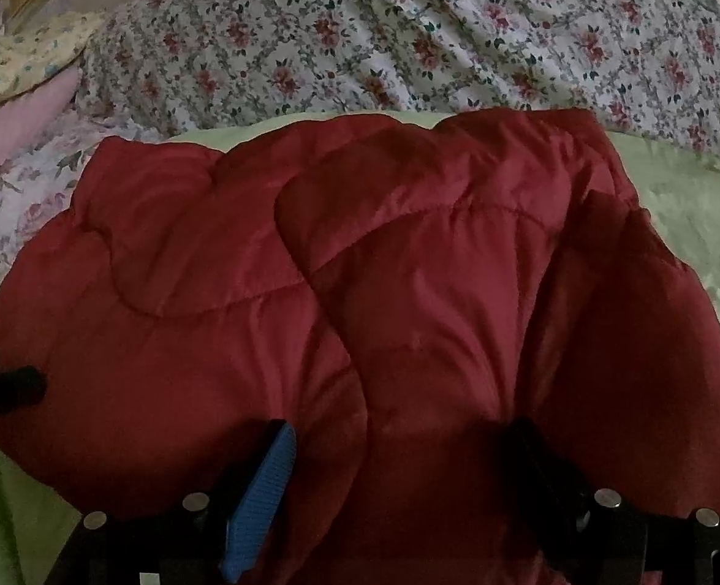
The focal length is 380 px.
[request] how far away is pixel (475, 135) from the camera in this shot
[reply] Roughly 19.5 centimetres.
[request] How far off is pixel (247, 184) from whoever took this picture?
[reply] Somewhere near 20.2 centimetres.
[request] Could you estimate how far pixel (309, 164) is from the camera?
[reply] 22.1 centimetres from the camera.
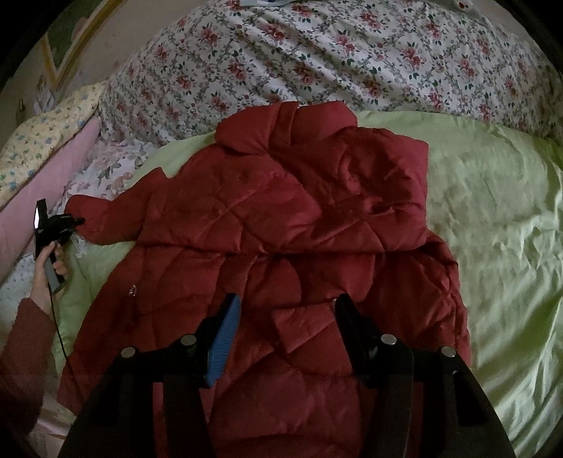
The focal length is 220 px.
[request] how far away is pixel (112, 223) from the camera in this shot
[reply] Roughly 40.7 centimetres.
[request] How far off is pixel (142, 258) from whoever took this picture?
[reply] Somewhere near 28.9 centimetres.
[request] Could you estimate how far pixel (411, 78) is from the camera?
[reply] 29.8 centimetres from the camera.
